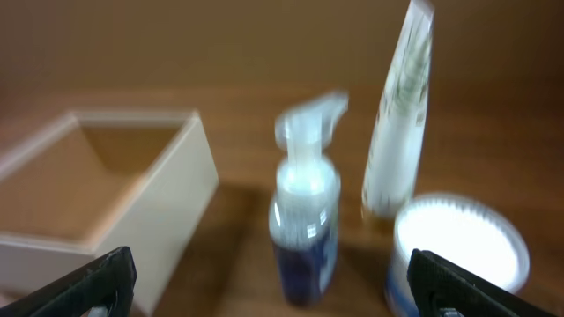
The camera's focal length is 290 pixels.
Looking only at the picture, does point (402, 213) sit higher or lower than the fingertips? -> higher
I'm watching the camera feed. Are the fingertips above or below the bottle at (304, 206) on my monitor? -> below
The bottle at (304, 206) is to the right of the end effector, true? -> yes
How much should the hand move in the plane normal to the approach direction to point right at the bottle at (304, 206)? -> right: 0.016 metres; down: 0.033 metres
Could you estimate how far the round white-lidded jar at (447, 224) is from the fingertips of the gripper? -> 0.168 metres
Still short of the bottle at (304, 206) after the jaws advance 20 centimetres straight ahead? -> no
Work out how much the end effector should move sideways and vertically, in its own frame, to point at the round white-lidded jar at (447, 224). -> right: 0.122 metres; down: 0.060 metres
